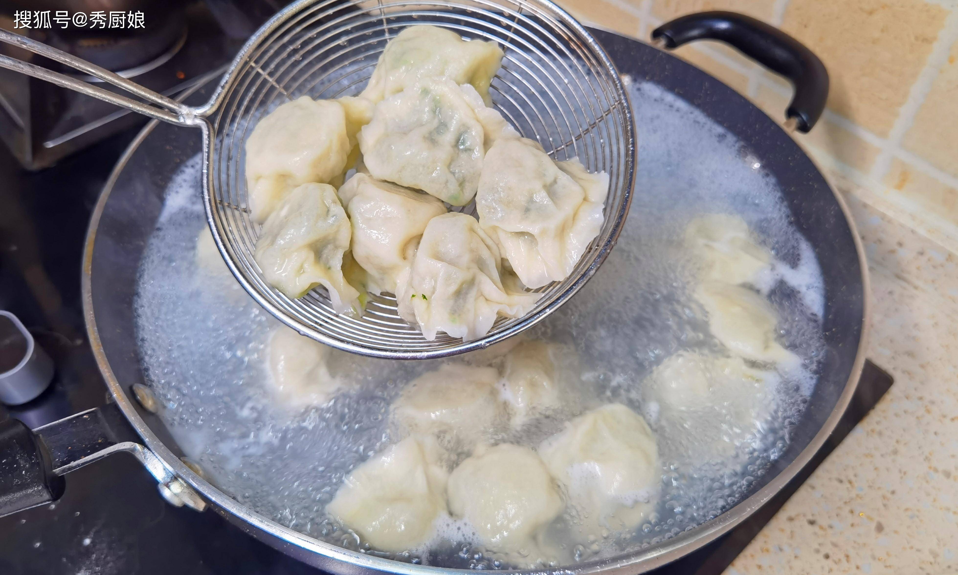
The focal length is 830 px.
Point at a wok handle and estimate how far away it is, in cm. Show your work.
Location: (763, 53)
Edges: (680, 16), (828, 93)
Apparent size = √((828 - 680)² + (93 - 16)²) = 167 px
Actual size ≈ 7.5 cm
Distance from the camera = focal length × actual size / apparent size = 830 × 7.5 / 167 = 37.3 cm
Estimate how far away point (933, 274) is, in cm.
40.4
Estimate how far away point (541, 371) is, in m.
0.36
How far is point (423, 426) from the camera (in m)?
0.36
